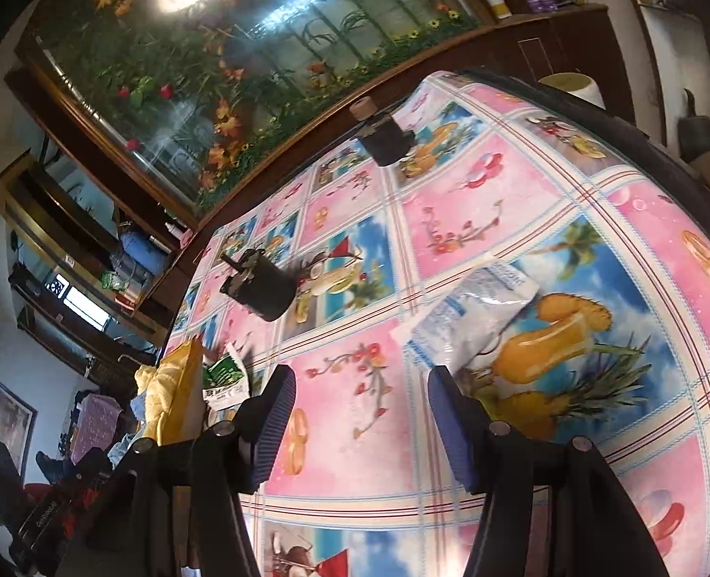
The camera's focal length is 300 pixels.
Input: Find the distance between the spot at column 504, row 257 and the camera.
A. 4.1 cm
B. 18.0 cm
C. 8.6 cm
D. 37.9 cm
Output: B.
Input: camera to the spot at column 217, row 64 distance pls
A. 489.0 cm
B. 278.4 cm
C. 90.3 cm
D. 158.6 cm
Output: C.
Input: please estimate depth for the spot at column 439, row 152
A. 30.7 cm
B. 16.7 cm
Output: A.
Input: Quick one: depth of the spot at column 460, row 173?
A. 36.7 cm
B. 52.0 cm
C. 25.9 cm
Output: C.
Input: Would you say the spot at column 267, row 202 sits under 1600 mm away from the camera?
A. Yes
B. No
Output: A.
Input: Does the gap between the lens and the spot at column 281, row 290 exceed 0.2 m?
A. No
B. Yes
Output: B.
